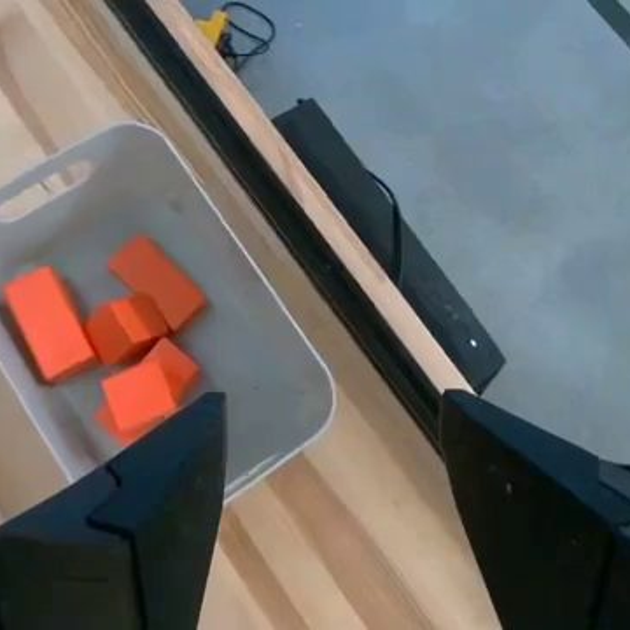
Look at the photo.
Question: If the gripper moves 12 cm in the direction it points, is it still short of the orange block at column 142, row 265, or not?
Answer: yes

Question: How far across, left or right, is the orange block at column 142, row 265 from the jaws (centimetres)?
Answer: 10.0 to the left

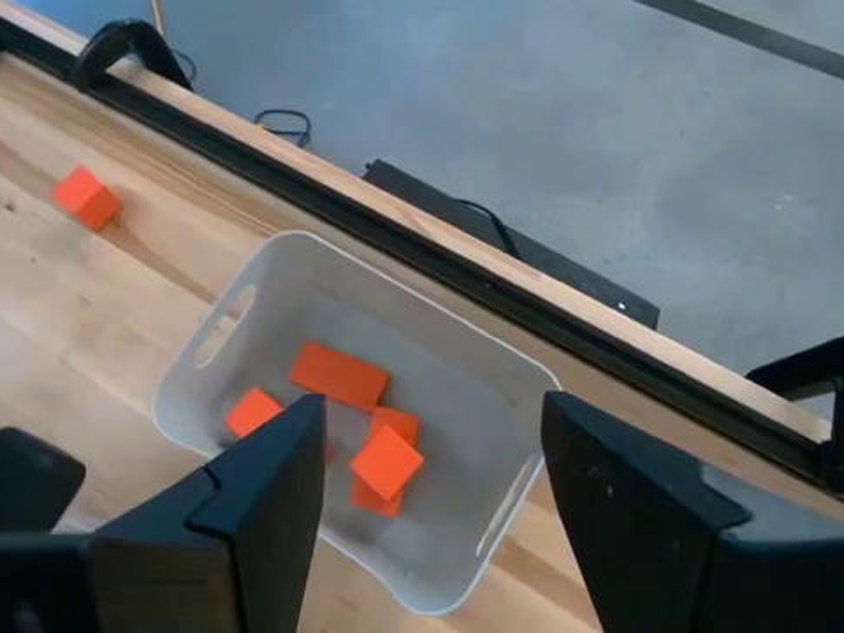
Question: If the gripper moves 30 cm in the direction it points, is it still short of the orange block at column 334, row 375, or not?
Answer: no

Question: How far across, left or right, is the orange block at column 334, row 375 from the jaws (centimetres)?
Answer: 4.5 to the left

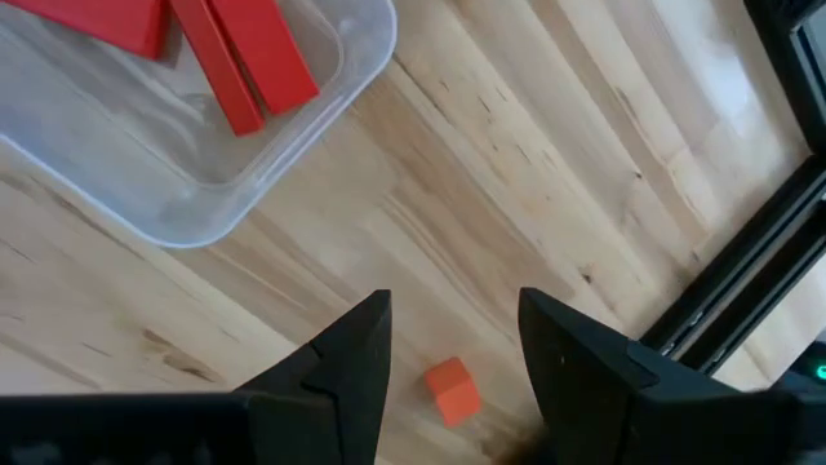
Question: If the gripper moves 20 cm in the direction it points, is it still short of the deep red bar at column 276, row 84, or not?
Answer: no

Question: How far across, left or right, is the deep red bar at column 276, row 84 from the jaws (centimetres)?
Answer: 8.7 to the left

